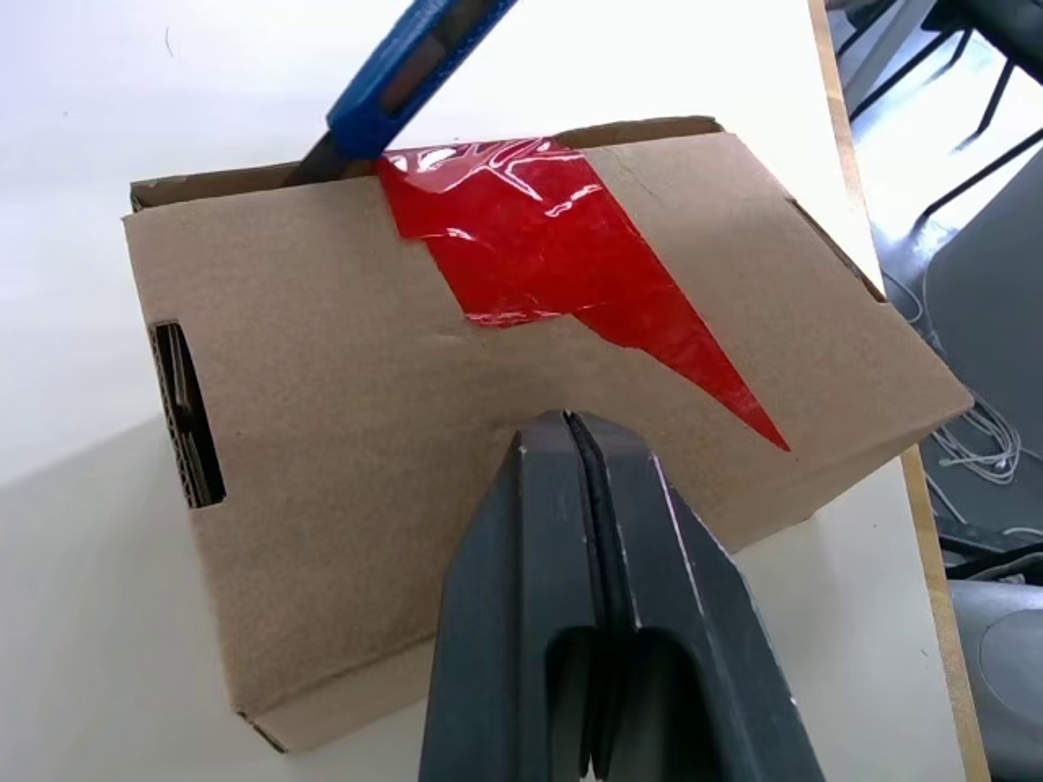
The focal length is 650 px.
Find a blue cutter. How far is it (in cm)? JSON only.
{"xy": [435, 33], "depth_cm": 11.3}
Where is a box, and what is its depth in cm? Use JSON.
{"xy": [346, 416], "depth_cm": 9.8}
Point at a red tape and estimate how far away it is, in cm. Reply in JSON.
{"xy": [530, 240], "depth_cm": 12.8}
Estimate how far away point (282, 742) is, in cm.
9.5
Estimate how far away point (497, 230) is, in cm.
12.7
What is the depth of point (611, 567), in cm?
6.3
